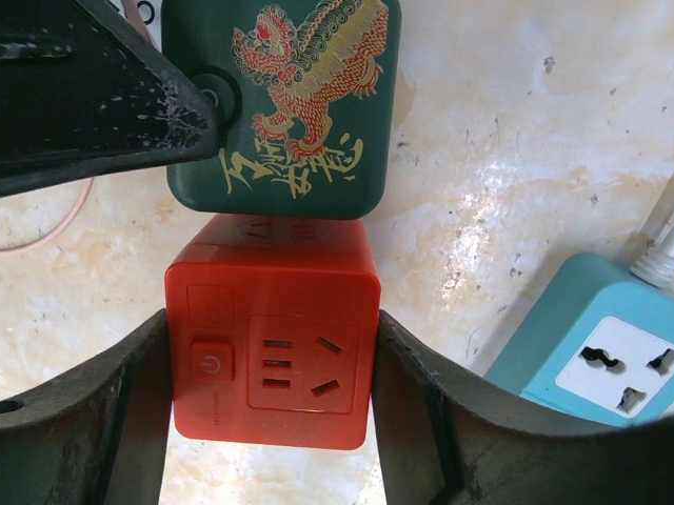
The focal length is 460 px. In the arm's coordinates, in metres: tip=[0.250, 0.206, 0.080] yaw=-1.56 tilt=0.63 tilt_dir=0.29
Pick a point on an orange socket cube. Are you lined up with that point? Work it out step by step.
Orange socket cube: at (273, 284)
Going straight down, the gripper lands at: (275, 318)
Gap right in the picture ≈ 0.004 m
Gap up in the picture ≈ 0.020 m
Picture right, in the arm's axes = (cos(yaw), sin(yaw)) = (cos(-1.56), sin(-1.56)) = (0.011, -1.000)
Picture up, in the arm's axes = (-sin(yaw), cos(yaw)) = (1.000, 0.011)
Move = gap right × picture right + gap up × picture up = 0.004 × (0.011, -1.000) + 0.020 × (1.000, 0.011) = (0.020, -0.004) m
Goal = tip + move = (0.250, 0.206) + (0.020, -0.004) = (0.270, 0.202) m
Length of the move = √(0.020² + (-0.004)²) = 0.02040 m
Lined up (within 0.02 m)? 0.02040 ≥ 0.02, so no
